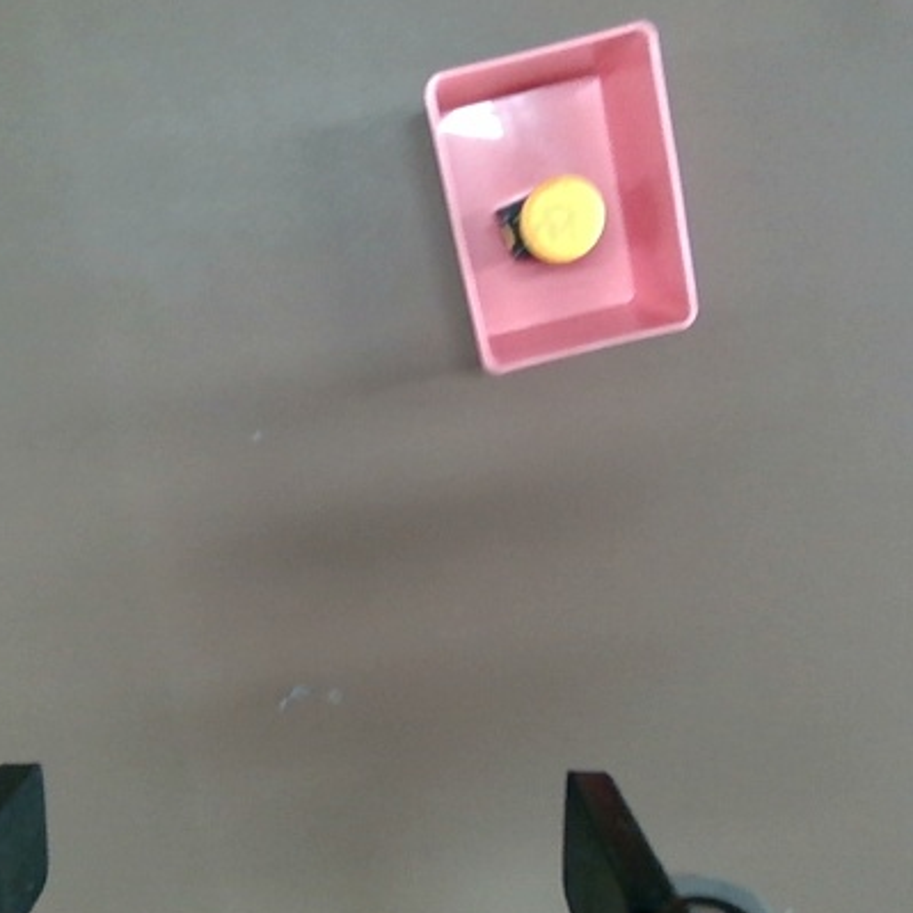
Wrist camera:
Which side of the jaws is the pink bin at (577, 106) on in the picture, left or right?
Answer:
right
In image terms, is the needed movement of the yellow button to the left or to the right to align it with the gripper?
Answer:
left
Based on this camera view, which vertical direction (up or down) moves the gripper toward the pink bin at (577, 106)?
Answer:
up
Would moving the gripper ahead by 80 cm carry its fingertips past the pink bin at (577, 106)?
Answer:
Yes.
